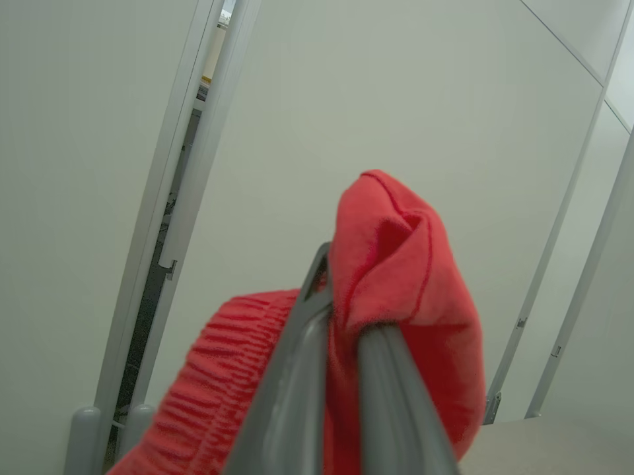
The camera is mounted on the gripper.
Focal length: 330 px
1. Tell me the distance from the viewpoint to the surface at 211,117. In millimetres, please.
494 millimetres
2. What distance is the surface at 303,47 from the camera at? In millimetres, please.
517 millimetres
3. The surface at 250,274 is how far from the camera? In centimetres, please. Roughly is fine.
58 centimetres
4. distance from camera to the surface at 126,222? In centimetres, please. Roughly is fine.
48 centimetres
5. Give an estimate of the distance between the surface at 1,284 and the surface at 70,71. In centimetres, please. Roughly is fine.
29 centimetres
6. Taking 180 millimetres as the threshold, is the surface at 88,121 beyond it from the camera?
Yes
